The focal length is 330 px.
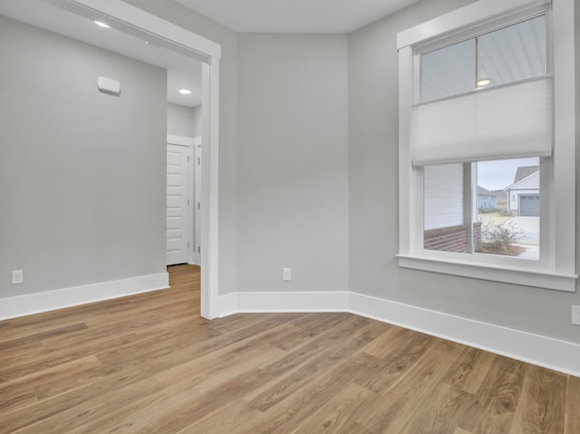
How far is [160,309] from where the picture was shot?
3.18 metres

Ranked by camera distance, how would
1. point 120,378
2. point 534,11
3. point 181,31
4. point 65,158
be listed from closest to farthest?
point 120,378, point 534,11, point 181,31, point 65,158

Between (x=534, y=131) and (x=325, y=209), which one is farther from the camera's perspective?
(x=325, y=209)

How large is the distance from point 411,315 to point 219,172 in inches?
81.6

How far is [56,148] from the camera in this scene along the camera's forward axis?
3141mm

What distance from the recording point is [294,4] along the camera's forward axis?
2668mm

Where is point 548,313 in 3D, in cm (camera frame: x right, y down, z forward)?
(166, 62, 216)

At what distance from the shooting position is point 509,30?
2.38 metres

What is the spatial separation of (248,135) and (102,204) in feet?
6.01

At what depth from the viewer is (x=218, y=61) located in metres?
2.92

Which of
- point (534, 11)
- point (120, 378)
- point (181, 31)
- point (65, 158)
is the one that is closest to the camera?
point (120, 378)

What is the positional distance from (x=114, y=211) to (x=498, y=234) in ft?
12.1

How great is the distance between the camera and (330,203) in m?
3.14

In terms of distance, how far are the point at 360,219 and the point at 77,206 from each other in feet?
9.45

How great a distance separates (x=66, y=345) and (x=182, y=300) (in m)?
1.24

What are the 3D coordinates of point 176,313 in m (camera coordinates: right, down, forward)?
(-1.09, 0.92, 3.07)

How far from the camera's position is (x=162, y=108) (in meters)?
4.02

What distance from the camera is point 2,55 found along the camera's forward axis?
281cm

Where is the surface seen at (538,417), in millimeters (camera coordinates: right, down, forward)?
(1219, 986, 1656)

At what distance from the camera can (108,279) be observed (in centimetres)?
352

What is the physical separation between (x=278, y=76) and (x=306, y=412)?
2747 mm

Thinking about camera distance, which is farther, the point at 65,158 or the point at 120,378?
the point at 65,158

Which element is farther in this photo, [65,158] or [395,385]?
[65,158]
